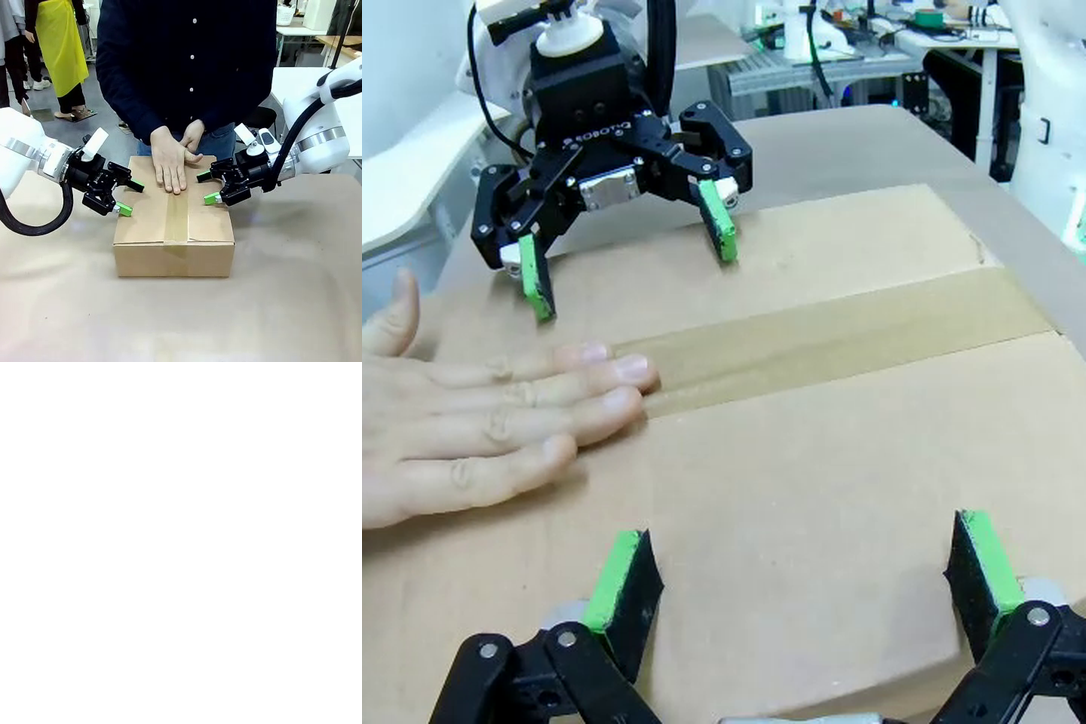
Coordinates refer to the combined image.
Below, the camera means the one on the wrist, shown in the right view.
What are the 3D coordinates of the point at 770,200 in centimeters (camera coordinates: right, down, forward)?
(4.4, -16.0, 52.4)

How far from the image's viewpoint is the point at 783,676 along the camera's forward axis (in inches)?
4.71

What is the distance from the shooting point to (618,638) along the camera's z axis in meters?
0.11

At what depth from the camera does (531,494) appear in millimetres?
180

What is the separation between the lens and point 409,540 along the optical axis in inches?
6.49

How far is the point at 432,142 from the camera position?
1.01 meters

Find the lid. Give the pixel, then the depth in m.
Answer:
(880, 409), 0.172 m

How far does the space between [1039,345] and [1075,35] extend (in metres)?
0.52

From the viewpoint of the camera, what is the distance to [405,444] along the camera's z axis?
17.2 centimetres

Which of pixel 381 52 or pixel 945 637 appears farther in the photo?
pixel 381 52

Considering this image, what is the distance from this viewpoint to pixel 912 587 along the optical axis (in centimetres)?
13.0

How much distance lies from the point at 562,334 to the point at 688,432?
0.09 meters

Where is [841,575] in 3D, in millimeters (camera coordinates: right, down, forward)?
(31, 57, 137)

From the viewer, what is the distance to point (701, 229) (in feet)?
0.94

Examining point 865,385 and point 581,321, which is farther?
point 581,321

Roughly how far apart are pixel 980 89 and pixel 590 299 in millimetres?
1789

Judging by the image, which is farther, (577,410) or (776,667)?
(577,410)

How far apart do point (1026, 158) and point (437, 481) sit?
2.306 feet
